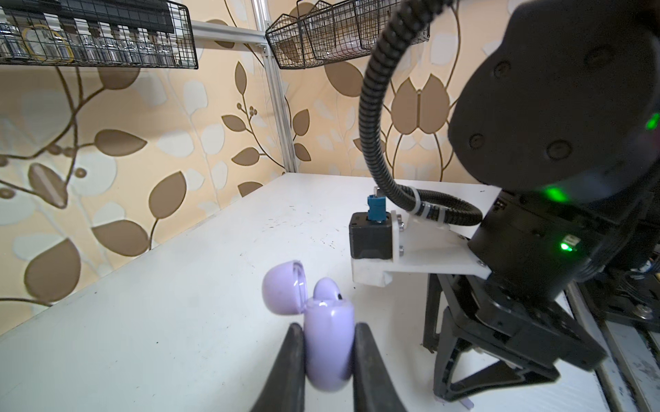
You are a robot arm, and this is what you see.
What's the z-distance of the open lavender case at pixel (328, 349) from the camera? Somewhere near 0.081 metres.
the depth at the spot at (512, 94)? Depth: 0.089 metres.
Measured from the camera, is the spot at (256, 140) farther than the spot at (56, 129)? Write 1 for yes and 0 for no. 1
